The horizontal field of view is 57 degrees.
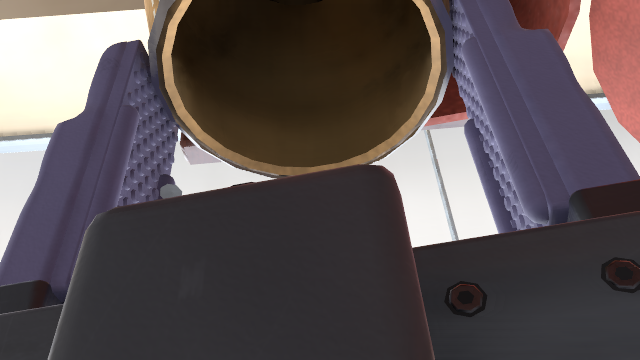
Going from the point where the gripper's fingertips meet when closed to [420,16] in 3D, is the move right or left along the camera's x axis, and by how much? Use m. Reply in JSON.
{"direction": "right", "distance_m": 0.037}

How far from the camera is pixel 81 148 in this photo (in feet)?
0.392

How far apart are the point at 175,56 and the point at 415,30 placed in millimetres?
77

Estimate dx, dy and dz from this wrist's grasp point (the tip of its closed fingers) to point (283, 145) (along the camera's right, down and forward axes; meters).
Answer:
(-0.007, 0.022, 0.026)

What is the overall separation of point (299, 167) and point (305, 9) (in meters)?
0.079

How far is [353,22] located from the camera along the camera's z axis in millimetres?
216

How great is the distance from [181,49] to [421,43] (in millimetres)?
75

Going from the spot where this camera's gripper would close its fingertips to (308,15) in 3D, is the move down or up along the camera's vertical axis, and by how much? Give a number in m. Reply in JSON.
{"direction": "up", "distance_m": 0.029}

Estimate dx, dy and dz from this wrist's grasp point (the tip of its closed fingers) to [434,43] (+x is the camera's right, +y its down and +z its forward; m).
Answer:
(0.032, 0.000, -0.012)

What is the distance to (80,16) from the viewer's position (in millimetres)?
1248

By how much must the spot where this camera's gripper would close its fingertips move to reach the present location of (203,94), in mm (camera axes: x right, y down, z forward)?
(-31, 7, 25)

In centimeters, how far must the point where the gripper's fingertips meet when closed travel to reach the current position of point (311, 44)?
6.7

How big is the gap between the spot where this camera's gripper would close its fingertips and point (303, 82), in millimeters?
59

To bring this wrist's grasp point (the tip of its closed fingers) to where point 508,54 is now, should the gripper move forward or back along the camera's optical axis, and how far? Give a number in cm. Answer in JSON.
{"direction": "back", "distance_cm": 4.1}

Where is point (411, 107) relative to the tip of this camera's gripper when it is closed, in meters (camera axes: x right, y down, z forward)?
(0.030, 0.013, 0.009)

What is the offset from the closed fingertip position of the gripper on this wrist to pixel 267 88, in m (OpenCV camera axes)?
(-0.014, 0.001, 0.054)

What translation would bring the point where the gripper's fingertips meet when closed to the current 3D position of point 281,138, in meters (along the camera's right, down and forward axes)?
(-0.007, 0.020, 0.030)

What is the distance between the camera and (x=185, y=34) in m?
0.192

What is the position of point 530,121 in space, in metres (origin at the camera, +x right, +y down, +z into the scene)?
(0.036, -0.010, 0.102)

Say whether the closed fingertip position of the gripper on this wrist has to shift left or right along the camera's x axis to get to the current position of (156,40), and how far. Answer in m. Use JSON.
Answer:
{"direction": "left", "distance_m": 0.033}
